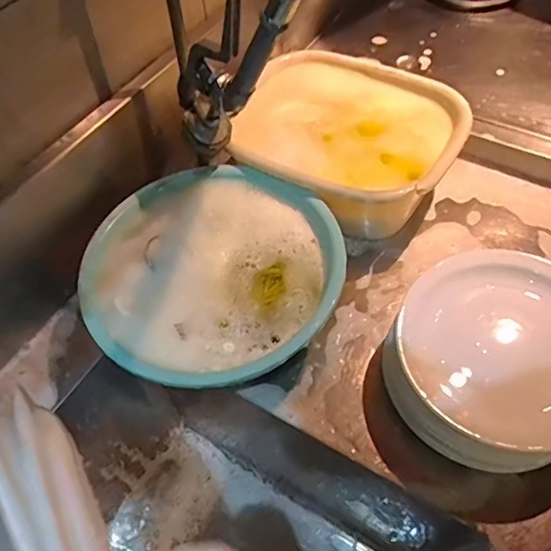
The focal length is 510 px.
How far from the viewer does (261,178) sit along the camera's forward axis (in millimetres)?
702

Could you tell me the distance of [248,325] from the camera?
0.596m

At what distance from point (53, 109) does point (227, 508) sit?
2.280 feet

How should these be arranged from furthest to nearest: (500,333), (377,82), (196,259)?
(377,82)
(196,259)
(500,333)

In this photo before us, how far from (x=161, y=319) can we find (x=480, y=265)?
0.386 metres

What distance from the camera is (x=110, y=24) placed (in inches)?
25.20

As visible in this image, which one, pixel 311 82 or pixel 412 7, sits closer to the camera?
pixel 311 82

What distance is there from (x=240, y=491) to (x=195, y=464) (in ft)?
0.318

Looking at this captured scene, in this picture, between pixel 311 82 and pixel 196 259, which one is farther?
pixel 311 82

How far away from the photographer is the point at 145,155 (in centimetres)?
75.7

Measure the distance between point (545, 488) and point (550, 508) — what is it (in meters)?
0.020

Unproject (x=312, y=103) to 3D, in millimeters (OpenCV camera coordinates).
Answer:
(58, -271, 803)

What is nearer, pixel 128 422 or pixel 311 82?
pixel 311 82

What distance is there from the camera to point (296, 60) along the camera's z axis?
83.9 centimetres

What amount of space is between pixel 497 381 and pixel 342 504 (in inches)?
17.04

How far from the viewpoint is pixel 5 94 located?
1.857 feet

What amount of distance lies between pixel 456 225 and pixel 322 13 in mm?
591

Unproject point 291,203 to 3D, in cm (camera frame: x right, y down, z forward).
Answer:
(2.1, -9.6, 68.5)

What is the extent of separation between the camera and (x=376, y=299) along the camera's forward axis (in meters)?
0.709

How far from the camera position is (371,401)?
61.6cm

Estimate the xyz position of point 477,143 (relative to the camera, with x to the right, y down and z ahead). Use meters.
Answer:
(0.335, -0.220, 0.850)

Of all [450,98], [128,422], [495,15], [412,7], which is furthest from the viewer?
[412,7]

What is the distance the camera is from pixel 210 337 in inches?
22.94
